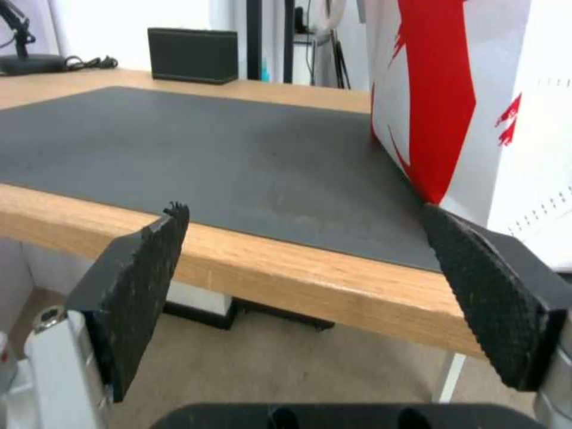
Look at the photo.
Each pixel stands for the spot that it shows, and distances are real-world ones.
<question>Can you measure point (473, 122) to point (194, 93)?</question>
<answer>58.6cm</answer>
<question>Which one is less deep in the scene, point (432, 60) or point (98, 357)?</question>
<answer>Point (98, 357)</answer>
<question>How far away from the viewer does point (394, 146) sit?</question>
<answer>30.5cm</answer>
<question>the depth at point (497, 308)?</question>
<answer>8.7cm</answer>
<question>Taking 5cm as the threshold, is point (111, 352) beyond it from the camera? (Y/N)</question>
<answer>Y</answer>
